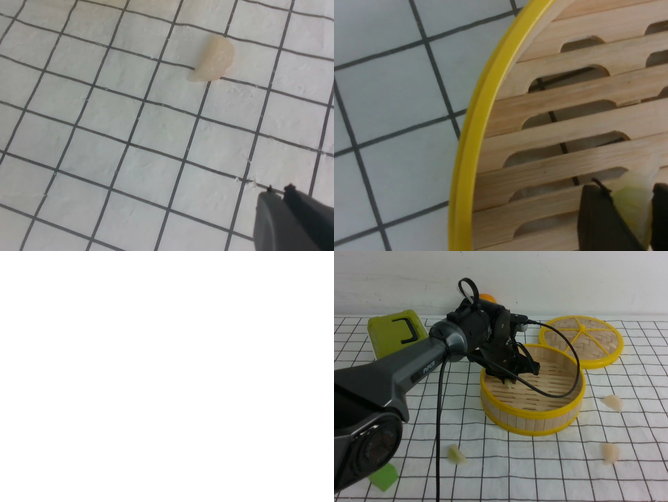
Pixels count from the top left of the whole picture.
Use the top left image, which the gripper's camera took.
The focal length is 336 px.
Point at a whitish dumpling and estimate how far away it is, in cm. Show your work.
Pixel: (213, 63)
Edges: (204, 81), (226, 38)
Apparent span = √((226 - 204)² + (81 - 38)²) = 48 px
Real span ≈ 4.4 cm
Depth = focal length · real span / apparent span = 336 · 4.4 / 48 = 30.8 cm
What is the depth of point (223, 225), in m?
0.252
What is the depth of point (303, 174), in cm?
25.6
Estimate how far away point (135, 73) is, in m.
0.296
